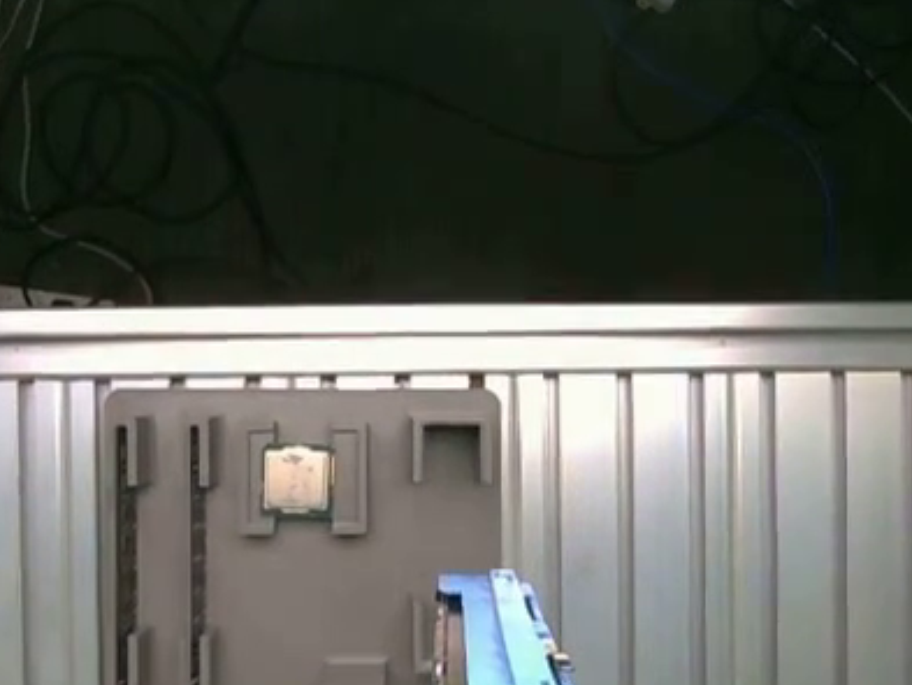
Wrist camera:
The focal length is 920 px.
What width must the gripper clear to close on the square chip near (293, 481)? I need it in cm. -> 3.4 cm.
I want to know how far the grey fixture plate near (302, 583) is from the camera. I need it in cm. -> 47.9 cm.
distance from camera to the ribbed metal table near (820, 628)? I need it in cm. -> 50.2 cm.
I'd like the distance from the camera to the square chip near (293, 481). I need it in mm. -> 469 mm.
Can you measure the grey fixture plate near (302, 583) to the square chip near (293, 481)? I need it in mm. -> 55 mm.
